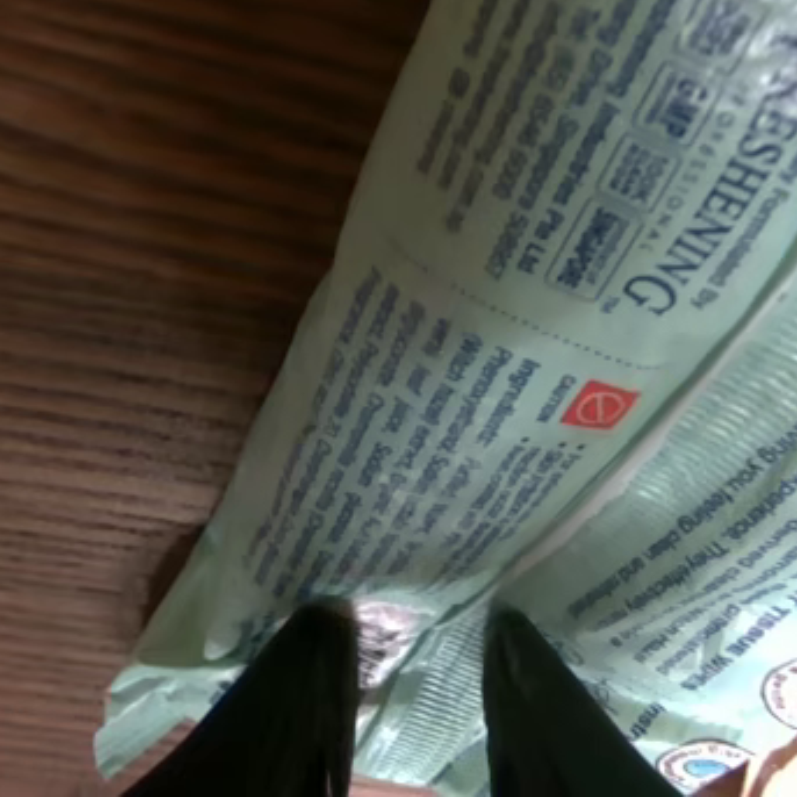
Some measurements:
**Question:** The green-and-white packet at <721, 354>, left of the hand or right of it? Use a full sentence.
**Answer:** Measured against the claw, the green-and-white packet at <721, 354> lies right.

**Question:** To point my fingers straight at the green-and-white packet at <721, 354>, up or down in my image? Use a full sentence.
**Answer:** To point right at the green-and-white packet at <721, 354>, the image-frame shift for the gripper is up.

